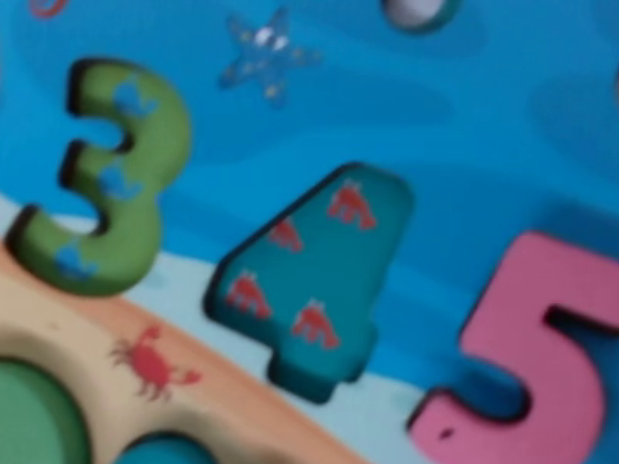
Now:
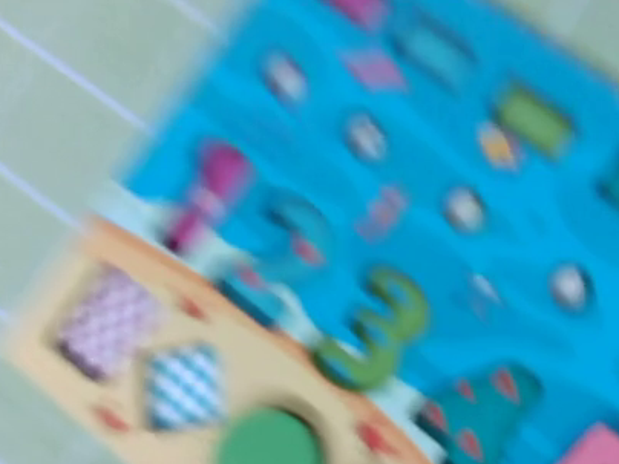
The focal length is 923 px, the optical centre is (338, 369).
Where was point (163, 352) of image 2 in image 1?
out of view
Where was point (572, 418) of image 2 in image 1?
[475, 235]
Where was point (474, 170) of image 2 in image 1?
out of view
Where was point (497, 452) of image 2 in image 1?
[364, 330]
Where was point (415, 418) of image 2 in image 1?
[215, 311]
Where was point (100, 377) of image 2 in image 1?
out of view
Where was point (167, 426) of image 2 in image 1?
out of view
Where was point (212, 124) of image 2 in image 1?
out of view
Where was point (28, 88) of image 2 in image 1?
out of view
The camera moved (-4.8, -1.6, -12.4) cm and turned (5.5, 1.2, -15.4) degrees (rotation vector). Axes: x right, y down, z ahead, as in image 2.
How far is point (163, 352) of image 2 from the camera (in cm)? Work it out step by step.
In image 1: out of view, so can't triangulate
Depth ≈ 30.7 cm
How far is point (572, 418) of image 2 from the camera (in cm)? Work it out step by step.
In image 1: (475, 235)
Lens distortion: small
Without the rotation = (475, 235) rotated by (-5.5, -1.2, 15.4) degrees = (473, 362)
Disparity in x = 473 − 572 = -99 px
Pixels from centre = 473 − 338 = 135 px
Depth = (focal length × move right − pixels from centre × move ahead) ÷ disparity = (923 × (-4.8) − 135 × (-12.4)) ÷ (-99) = (-4430.4 − (-1674)) ÷ (-99) = -2756.4 ÷ (-99) = 27.8 cm
